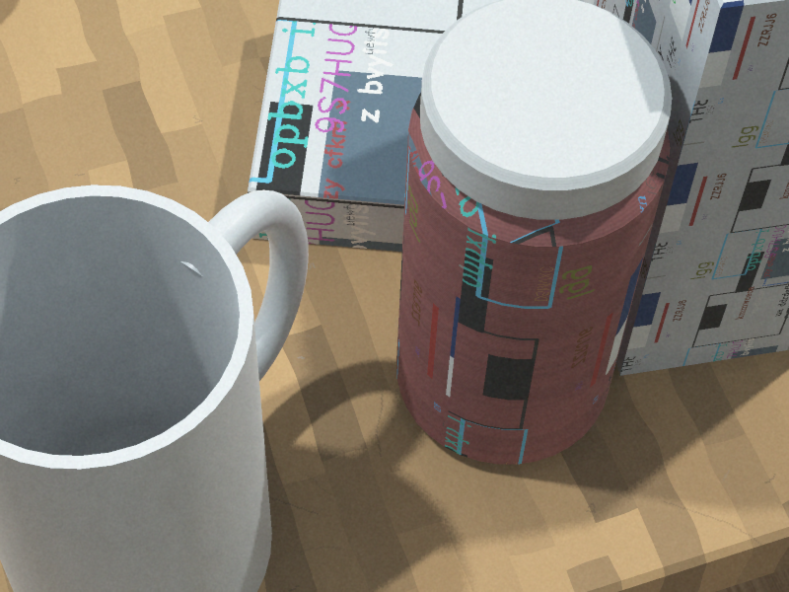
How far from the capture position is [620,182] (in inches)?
14.79

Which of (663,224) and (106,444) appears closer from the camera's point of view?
(663,224)

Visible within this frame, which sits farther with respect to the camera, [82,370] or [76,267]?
[82,370]

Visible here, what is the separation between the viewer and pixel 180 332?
43.2 centimetres

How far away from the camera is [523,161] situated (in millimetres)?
372

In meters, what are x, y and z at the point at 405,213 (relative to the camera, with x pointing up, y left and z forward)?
(0.020, -0.003, 0.420)

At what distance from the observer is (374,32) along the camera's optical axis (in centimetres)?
53.1

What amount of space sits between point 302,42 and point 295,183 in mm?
53

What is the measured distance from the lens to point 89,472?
0.353 m

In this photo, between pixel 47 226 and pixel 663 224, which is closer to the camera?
pixel 47 226

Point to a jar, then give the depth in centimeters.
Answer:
(526, 223), 38.3 centimeters

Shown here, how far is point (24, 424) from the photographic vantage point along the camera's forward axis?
1.467 feet

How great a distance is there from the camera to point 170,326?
43.2 cm

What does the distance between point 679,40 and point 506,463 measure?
0.135m

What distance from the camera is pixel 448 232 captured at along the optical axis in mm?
395

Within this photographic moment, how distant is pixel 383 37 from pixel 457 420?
0.440 ft

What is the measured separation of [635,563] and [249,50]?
0.693 feet

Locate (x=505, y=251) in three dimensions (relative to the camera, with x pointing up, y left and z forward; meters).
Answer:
(0.010, -0.025, 0.388)
